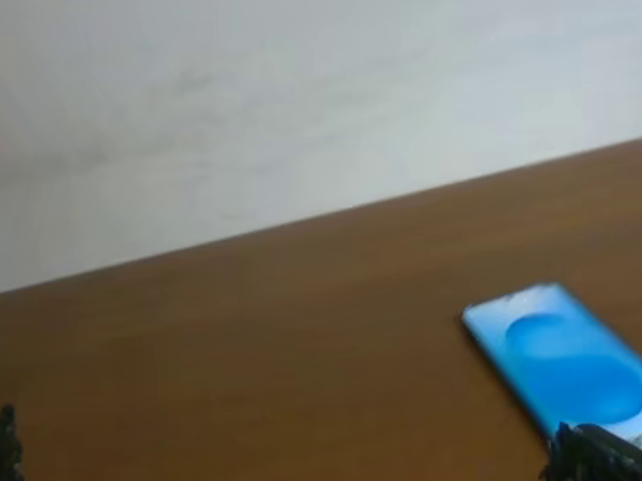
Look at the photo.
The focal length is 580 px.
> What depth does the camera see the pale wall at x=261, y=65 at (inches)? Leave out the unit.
22.1
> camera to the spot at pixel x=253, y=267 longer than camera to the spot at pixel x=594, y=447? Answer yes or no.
yes
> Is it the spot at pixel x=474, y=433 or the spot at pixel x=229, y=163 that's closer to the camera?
spot at pixel x=474, y=433
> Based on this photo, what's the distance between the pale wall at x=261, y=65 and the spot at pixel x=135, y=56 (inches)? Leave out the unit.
4.7
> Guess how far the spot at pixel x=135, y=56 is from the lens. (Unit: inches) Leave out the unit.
21.4
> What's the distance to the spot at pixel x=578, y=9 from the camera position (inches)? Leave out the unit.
22.4
